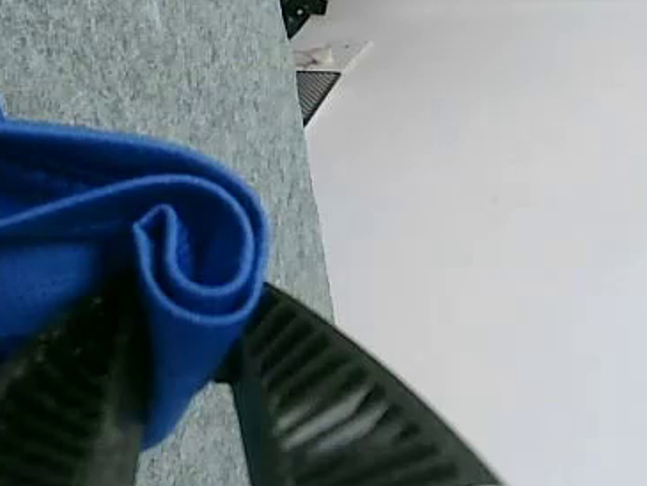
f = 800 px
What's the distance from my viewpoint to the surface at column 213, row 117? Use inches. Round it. Roughly 14 in from the viewpoint.
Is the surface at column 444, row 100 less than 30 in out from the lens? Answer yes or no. No.
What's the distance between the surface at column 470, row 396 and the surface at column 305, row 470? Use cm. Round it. It comes to 71 cm.
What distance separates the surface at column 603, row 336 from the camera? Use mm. About 802 mm.
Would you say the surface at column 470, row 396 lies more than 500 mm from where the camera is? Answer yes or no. Yes.
